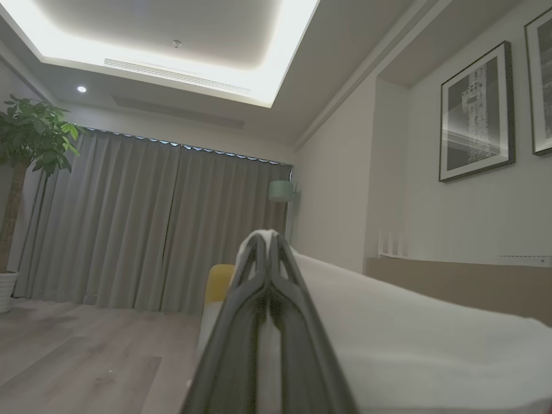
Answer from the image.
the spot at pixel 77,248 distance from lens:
3.111 m
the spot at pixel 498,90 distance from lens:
1.367 m
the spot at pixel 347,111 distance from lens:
2.444 m
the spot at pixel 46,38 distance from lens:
2.401 m
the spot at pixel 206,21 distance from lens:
2.152 m
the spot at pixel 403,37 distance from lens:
1.825 m
